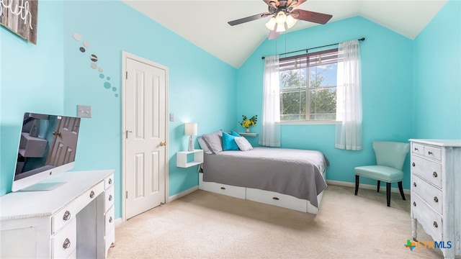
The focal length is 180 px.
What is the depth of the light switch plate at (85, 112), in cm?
186.0
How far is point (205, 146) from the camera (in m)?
3.33
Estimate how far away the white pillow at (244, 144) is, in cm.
352.1
